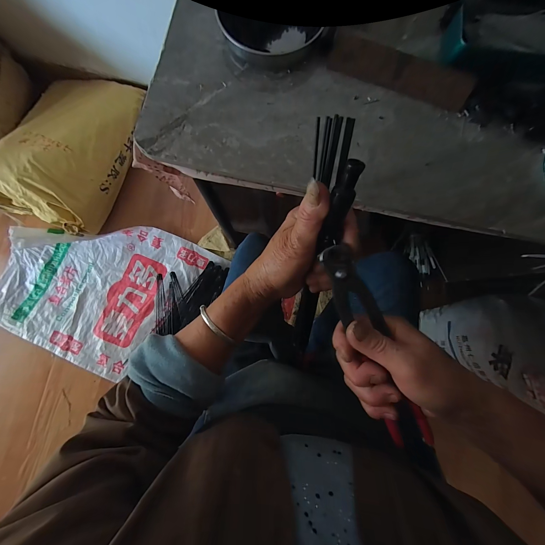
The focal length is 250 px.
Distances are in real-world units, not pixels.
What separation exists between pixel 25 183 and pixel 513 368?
1.625m

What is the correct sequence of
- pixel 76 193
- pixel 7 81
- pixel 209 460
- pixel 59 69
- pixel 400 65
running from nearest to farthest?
pixel 209 460 < pixel 400 65 < pixel 76 193 < pixel 7 81 < pixel 59 69

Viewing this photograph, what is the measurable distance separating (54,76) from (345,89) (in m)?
1.630

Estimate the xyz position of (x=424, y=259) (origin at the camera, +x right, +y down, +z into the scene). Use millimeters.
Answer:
(636, -54, 1052)

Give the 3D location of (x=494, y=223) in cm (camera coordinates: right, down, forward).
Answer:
(27.8, -6.2, 31.6)

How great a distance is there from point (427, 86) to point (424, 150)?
0.274ft

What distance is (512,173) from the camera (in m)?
0.325

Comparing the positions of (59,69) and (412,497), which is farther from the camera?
(59,69)

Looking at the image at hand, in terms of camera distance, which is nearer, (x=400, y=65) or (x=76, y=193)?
(x=400, y=65)

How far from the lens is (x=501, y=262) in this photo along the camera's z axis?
76.0 cm

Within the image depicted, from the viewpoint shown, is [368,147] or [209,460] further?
[368,147]

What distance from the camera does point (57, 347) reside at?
105.5 cm

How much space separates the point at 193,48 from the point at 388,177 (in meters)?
0.320

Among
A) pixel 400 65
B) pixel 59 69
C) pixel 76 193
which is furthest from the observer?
pixel 59 69

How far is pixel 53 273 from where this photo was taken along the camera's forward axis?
109.1 cm

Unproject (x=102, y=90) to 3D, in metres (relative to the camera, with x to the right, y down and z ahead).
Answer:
(-0.694, -0.742, 1.029)

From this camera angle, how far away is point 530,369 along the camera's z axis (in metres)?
0.618

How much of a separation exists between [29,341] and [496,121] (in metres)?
1.569

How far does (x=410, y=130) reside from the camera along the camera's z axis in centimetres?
33.0

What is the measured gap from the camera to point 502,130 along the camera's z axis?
1.089 feet

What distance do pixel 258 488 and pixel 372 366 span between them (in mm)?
125

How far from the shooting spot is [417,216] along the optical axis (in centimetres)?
33.0

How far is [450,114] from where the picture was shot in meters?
0.335
